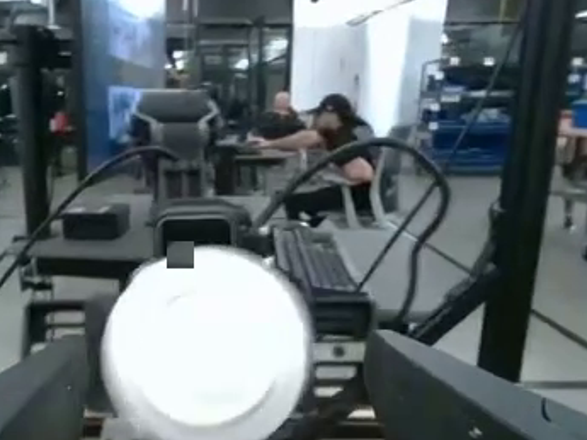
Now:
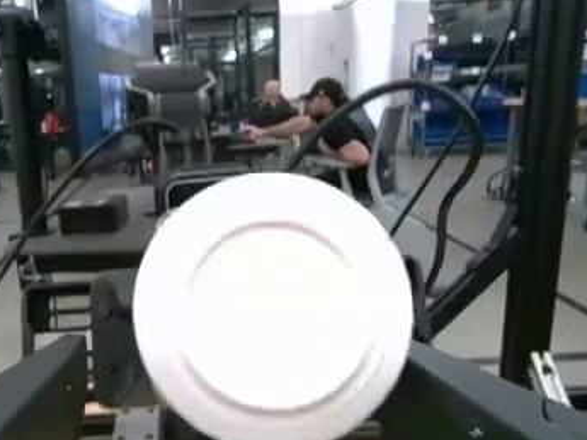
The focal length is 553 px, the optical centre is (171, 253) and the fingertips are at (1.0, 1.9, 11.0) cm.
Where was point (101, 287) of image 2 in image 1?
[93, 309]
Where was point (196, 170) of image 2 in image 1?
[189, 206]
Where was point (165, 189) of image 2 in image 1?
[159, 222]
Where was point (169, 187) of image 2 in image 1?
[162, 221]
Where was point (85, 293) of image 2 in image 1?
[79, 309]
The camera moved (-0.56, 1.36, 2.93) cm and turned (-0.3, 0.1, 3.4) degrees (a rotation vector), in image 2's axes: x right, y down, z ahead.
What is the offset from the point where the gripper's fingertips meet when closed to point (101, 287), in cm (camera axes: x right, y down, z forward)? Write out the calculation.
Match in image 1: (93, 309)
Lens distortion: small
Without the rotation = (93, 309) rotated by (0.3, -0.1, -3.4) degrees = (95, 311)
Shift in y = 311 - 287 = 24 px
Pixels from centre = 311 - 253 = 58 px
Depth = (focal length · move down - pixels from centre · move ahead) / shift = (553 · 1.36 - 58 · 2.93) / 24 = (752.08 - 169.94) / 24 = 582.14 / 24 = 24.3 cm
Right of the camera = (x - centre x) · depth / focal length = (101 - 171) · 24.3 / 553 = -3.1 cm
Down from the camera = (y - centre y) · depth / focal length = (287 - 253) · 24.3 / 553 = 1.5 cm
From the fingertips = (right, down, depth) - fingertips = (-3.1, 1.5, 24.3) - (1.0, 1.9, 11.0) = (-4.1, -0.4, 13.3) cm
Between the fingers? no
